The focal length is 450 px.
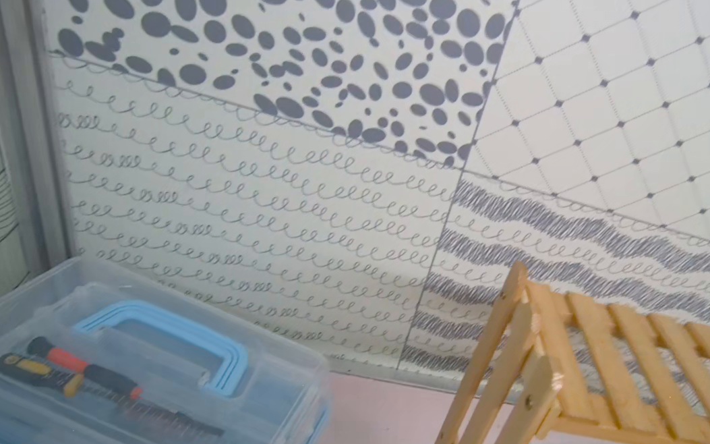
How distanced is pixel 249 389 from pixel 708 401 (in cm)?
31.6

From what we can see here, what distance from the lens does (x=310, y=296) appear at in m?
0.554

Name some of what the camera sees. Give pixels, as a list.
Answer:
- pale blue clear toolbox (123, 400)

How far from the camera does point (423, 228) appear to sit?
497mm

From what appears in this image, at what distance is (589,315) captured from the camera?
25.3 centimetres

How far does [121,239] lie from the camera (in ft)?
1.777

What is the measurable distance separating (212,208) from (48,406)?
218mm

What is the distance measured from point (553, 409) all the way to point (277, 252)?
0.386 meters

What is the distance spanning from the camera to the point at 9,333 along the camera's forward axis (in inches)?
15.62

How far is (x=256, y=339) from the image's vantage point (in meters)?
0.406

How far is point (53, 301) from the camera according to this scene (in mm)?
425

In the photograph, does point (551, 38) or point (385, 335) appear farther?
point (385, 335)

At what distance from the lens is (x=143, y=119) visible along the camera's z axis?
0.478 m

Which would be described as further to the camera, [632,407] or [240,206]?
[240,206]

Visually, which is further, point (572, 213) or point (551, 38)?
point (572, 213)

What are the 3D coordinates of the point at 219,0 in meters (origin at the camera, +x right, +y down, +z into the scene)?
(-0.107, -0.169, 0.425)

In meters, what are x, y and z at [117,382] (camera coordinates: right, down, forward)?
(-0.182, 0.121, 0.384)

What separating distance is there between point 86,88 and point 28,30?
5.3 centimetres
